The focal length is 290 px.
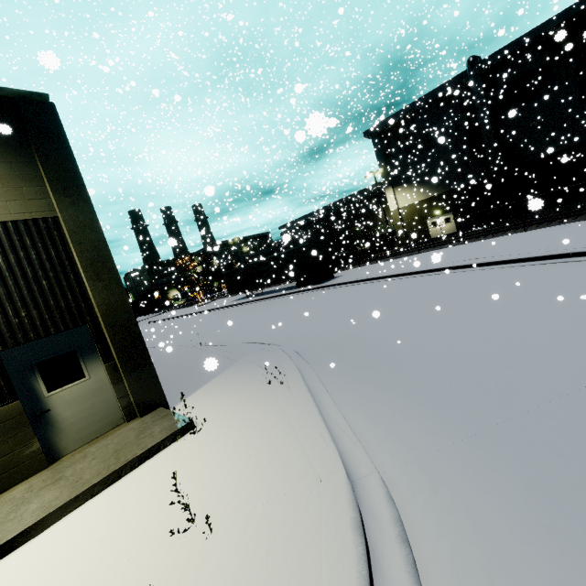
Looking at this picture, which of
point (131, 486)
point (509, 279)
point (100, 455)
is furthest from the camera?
point (509, 279)

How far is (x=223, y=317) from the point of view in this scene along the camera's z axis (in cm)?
2538

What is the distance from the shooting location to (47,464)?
5914 millimetres

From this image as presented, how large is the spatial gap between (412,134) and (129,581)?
42.2 metres

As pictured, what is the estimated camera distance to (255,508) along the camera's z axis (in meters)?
3.54

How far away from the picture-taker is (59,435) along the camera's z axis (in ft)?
20.3

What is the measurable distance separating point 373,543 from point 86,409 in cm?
656

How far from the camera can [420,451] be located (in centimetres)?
395

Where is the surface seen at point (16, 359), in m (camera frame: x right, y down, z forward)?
(-5.57, 1.34, 5.91)

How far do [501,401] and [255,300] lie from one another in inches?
1014

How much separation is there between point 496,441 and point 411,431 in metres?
1.06

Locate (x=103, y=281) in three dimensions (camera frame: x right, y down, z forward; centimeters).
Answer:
(-442, -27, 686)

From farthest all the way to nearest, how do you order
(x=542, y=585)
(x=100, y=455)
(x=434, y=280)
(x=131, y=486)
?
(x=434, y=280) > (x=100, y=455) > (x=131, y=486) > (x=542, y=585)

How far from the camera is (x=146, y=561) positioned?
10.7 ft

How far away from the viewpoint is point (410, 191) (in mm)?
37281

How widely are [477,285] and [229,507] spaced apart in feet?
36.2

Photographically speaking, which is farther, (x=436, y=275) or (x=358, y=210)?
(x=358, y=210)

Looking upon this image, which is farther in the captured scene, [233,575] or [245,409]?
[245,409]

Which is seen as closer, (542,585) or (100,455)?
(542,585)

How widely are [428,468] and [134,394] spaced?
6399 millimetres

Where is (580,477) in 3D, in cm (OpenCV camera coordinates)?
(293, 188, 299)

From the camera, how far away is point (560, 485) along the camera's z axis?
297 cm

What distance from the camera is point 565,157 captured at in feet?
28.7
